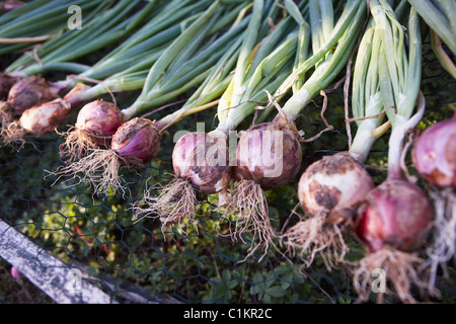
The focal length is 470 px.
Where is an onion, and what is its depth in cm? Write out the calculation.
Position in the image: (260, 175)
Edge pixels: (247, 256), (276, 123)
Span in pixels = √((276 - 247)² + (256 - 123)²) = 136 px
True span ≈ 14.0 cm
Depth = focal length · true span / span in pixels = 470 · 14.0 / 136 = 48.4 cm
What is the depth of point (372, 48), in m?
0.53
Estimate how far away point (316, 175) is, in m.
0.43
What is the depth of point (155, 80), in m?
0.64
